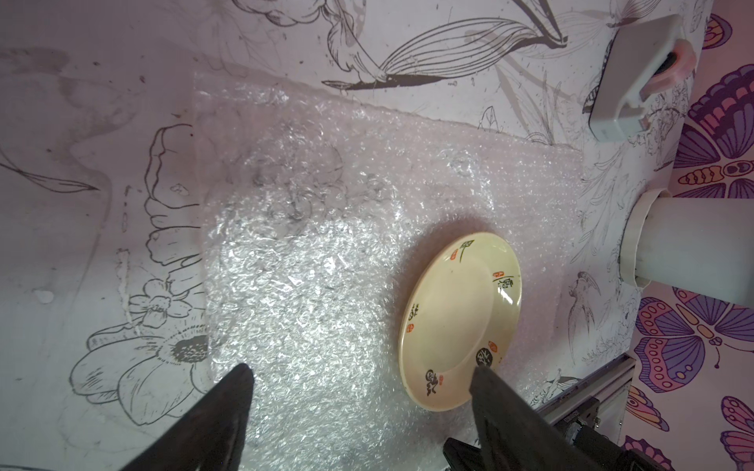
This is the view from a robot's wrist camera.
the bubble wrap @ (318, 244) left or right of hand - Left.
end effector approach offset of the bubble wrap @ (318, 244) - 0.09 meters.
